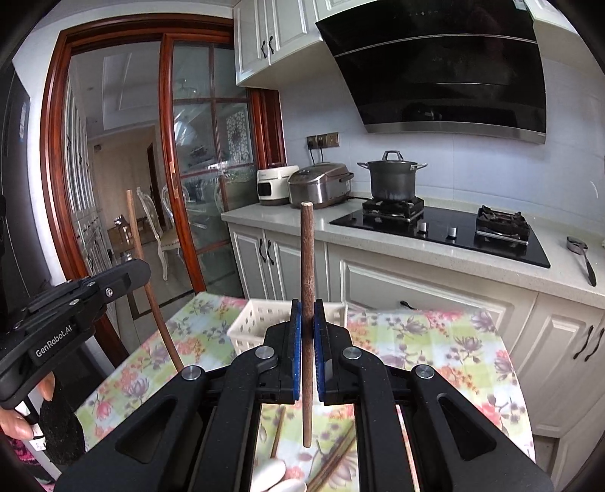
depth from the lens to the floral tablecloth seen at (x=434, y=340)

Approximately 39.7 cm

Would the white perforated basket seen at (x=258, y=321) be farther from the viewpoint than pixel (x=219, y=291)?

No

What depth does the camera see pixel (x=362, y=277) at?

Approximately 79.5 cm

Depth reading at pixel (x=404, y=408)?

Approximately 6.4 cm

